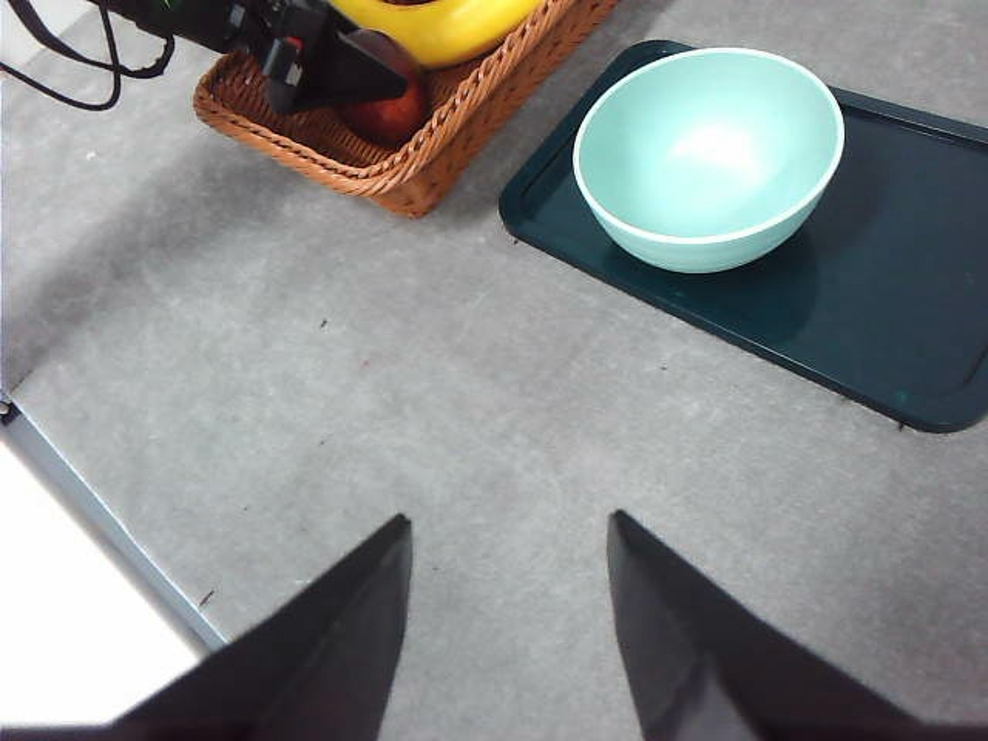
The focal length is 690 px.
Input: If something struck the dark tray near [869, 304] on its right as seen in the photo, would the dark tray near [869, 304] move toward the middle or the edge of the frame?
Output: the middle
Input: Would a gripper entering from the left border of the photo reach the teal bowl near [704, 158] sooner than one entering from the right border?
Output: no
